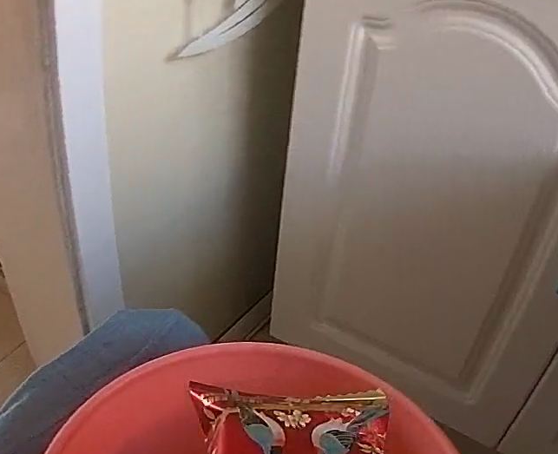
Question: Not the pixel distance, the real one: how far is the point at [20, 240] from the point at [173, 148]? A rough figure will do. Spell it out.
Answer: twenty-two centimetres

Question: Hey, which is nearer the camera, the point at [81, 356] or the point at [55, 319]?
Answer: the point at [81, 356]

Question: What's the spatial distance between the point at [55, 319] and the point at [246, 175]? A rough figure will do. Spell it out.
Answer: thirty-three centimetres

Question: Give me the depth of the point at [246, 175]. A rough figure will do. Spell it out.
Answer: seventy-eight centimetres

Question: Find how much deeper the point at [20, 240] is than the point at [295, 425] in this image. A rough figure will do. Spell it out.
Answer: forty-eight centimetres

